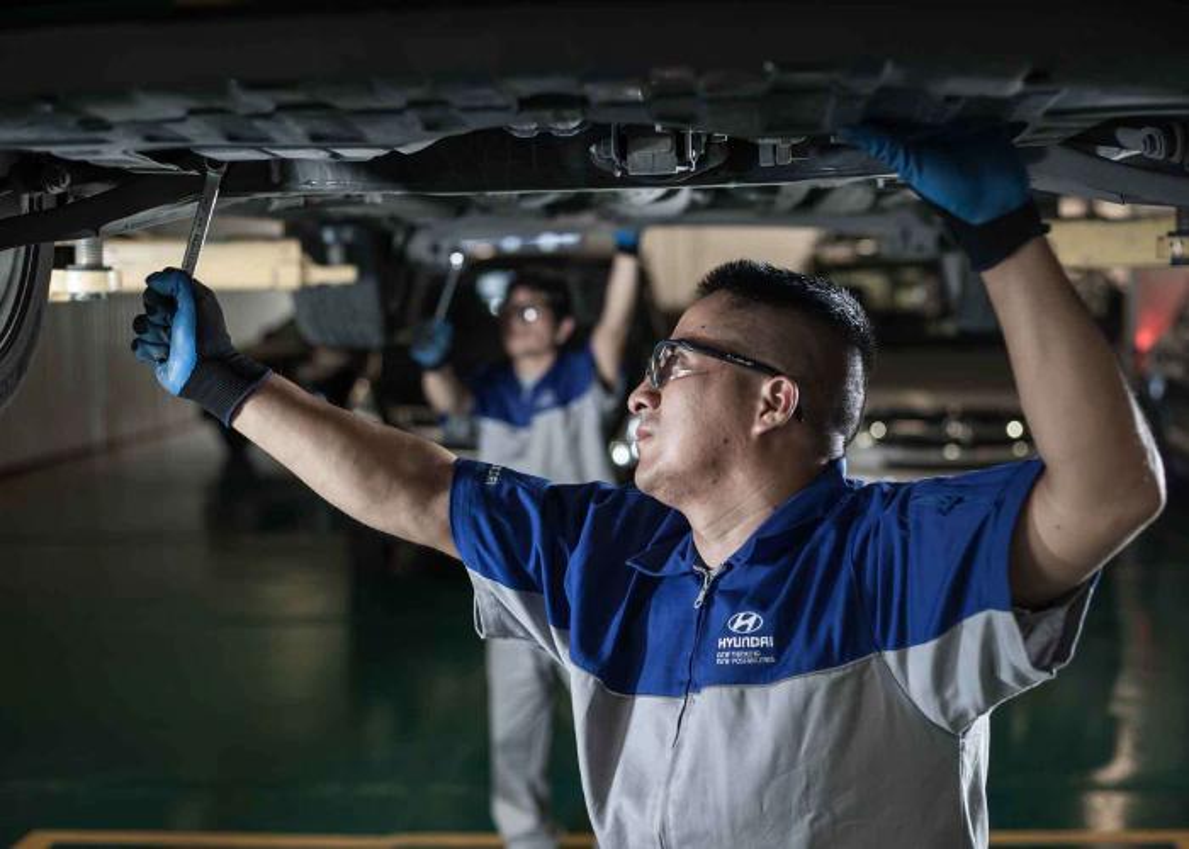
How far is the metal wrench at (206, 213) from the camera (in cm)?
205.1
